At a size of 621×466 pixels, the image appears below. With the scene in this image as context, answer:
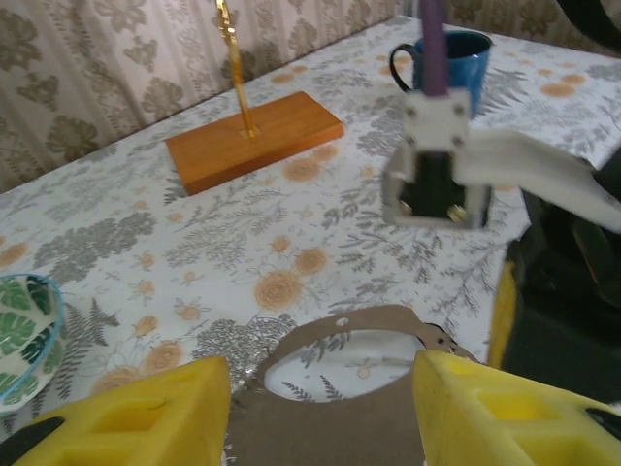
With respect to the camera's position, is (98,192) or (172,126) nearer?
(98,192)

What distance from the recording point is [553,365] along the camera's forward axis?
142mm

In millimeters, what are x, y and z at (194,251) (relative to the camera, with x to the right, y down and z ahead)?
(-119, 18, 378)

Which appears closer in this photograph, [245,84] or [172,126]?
[172,126]

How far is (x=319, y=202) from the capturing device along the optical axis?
15.99 inches

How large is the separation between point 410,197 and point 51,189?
0.523 meters

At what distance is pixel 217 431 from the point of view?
0.276ft

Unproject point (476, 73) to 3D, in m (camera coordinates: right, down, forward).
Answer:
(0.188, -0.185, 0.433)

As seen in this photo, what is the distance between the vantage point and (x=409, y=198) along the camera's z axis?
0.437 ft

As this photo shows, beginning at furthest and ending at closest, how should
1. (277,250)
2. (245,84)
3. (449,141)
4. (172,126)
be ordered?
1. (245,84)
2. (172,126)
3. (277,250)
4. (449,141)

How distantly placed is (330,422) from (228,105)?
0.498 metres

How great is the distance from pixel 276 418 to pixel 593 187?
227mm

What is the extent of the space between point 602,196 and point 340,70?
57.9cm

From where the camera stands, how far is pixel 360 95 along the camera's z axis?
56.3 centimetres

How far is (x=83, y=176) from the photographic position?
0.504 m

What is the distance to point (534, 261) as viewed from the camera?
0.137 meters

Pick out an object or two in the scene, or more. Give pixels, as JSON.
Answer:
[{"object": "keyring", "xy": [335, 432]}]

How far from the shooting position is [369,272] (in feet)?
1.092
